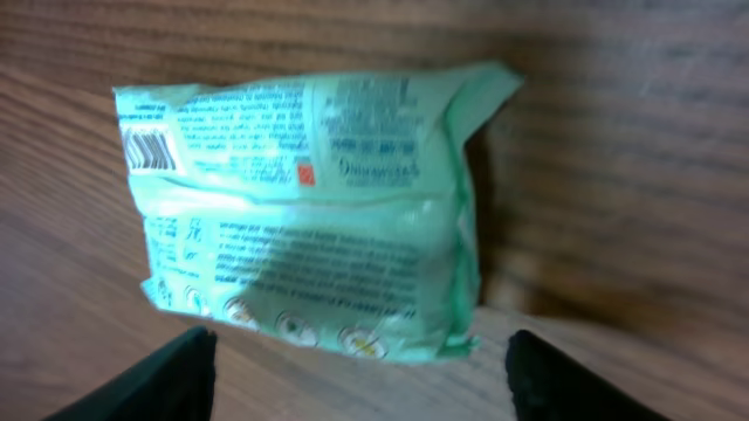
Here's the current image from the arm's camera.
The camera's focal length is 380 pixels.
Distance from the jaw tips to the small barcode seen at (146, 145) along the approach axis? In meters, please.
Roughly 0.04 meters
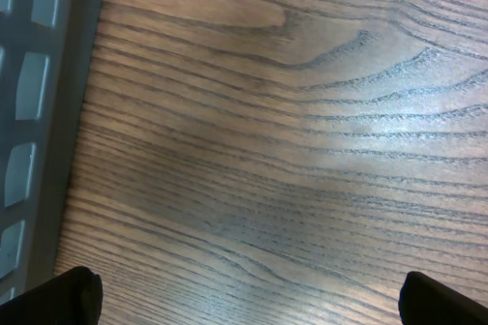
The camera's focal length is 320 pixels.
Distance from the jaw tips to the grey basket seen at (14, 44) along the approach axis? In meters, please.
Roughly 0.04 meters
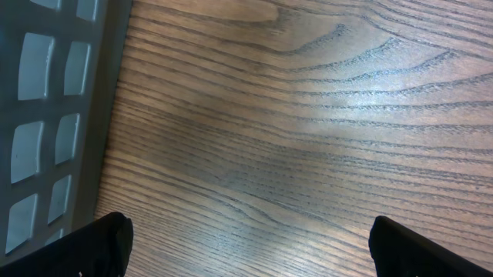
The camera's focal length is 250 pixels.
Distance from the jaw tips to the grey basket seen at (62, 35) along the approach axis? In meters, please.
Roughly 0.04 meters
